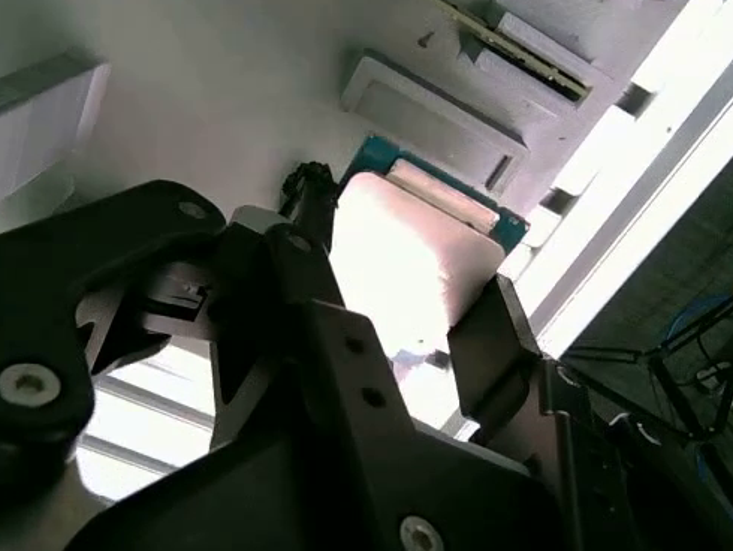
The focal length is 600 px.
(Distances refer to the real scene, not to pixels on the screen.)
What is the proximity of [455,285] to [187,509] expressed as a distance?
0.319 feet

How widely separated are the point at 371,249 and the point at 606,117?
0.102m

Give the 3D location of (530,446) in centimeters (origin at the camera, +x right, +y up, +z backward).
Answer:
(2.8, -2.9, -10.1)

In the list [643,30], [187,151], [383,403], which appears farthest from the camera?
[187,151]

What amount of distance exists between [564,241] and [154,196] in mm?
157

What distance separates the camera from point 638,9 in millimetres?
170

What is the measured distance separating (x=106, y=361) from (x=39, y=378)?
32mm

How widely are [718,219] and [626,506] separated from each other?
1.207m

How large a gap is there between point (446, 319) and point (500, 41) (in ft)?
0.237

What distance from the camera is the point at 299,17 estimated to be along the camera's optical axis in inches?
6.85

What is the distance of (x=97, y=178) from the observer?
0.660ft

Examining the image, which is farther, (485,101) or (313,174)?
(485,101)

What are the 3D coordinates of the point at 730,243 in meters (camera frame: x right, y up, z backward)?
(0.700, 0.061, -1.136)

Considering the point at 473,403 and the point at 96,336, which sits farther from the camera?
the point at 473,403

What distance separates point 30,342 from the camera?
0.068 m

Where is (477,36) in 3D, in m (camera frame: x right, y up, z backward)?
(0.032, 0.069, -0.172)

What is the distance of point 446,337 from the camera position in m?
0.166

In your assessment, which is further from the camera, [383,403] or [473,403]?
[473,403]

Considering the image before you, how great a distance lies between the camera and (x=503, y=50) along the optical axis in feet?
0.512

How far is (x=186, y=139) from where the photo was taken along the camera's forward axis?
0.194 m

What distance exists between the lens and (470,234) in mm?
140

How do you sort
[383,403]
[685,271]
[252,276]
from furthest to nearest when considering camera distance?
[685,271]
[252,276]
[383,403]

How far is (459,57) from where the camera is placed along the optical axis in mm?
178
